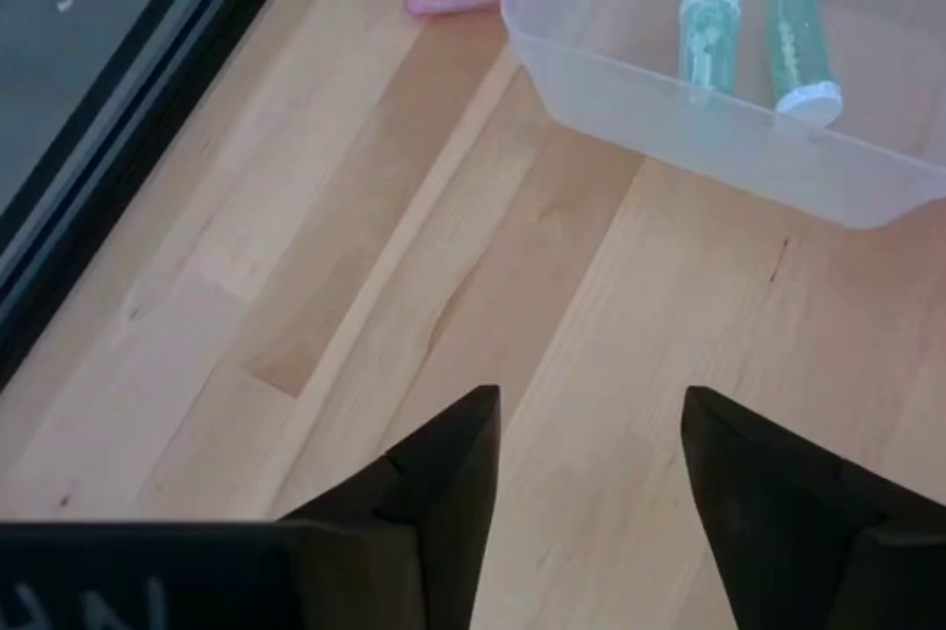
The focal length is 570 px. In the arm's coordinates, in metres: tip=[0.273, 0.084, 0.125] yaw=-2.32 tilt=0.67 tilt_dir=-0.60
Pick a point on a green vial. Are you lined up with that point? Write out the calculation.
Green vial: pixel (809, 94)
Where the gripper would land if it went straight down: (601, 468)
Gap right in the image ≈ 0.092 m
Gap up in the image ≈ 0.147 m
Image right, in the arm's axes = (cos(yaw), sin(yaw)) = (cos(-2.32), sin(-2.32)) = (-0.681, -0.732)
Image up, in the arm's axes = (-sin(yaw), cos(yaw)) = (0.732, -0.681)
Move = gap right × image right + gap up × image up = 0.092 × (-0.681, -0.732) + 0.147 × (0.732, -0.681) = (0.045, -0.167) m
New position = tip + move = (0.273, 0.084) + (0.045, -0.167) = (0.318, -0.083) m
Distance to move = √(0.045² + (-0.167)²) = 0.173 m
Lined up (within 0.02 m)? 0.173 ≥ 0.02, so no
